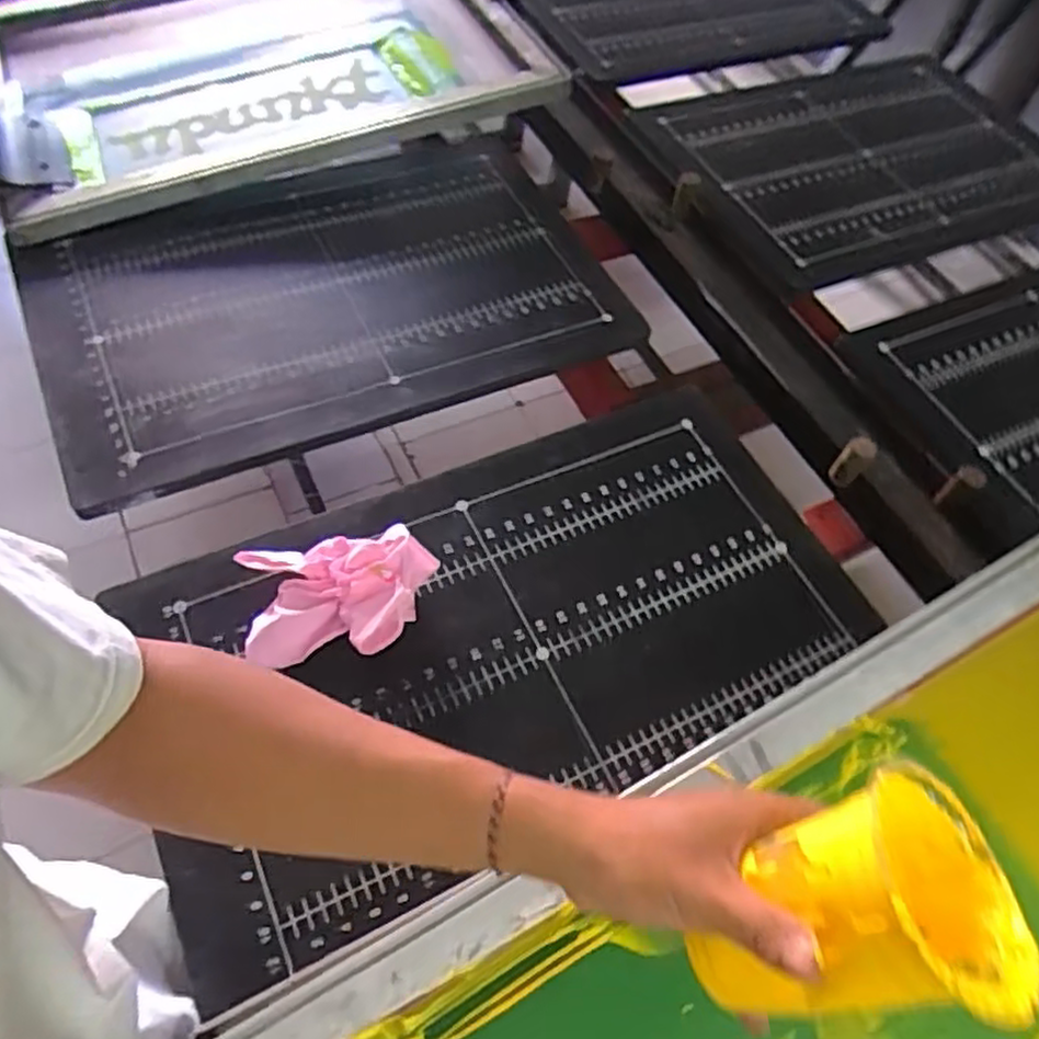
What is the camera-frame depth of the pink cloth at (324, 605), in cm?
62.3
